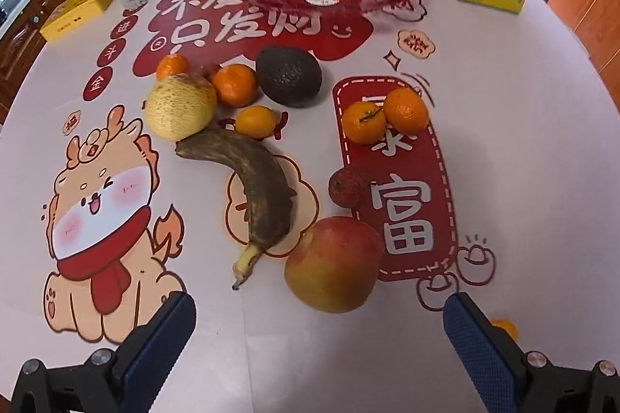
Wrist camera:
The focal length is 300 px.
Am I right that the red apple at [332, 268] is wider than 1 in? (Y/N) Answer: Y.
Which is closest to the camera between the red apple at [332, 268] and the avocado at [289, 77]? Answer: The red apple.
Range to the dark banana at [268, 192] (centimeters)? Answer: 22.5 cm.
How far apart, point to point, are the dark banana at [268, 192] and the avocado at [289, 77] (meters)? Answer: 0.101 m.
